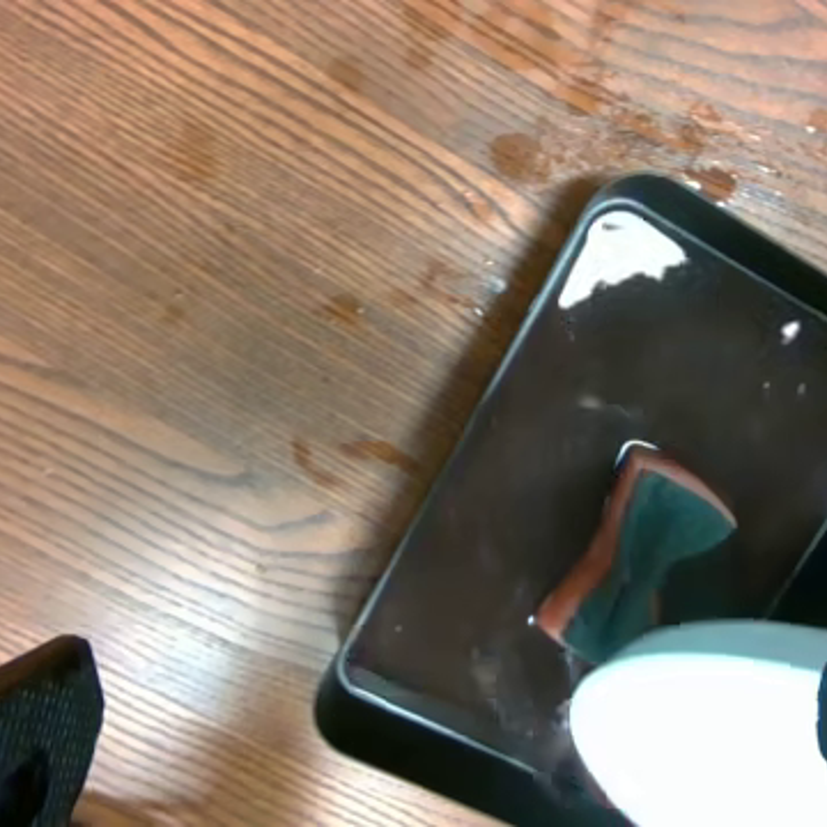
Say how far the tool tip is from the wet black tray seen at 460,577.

0.250 m.

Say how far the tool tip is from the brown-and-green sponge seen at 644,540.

0.251 m.

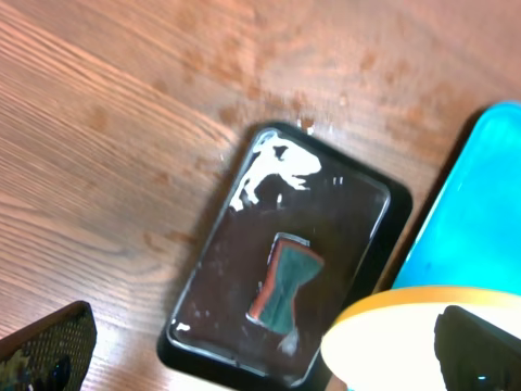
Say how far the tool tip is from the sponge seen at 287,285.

0.309 m.

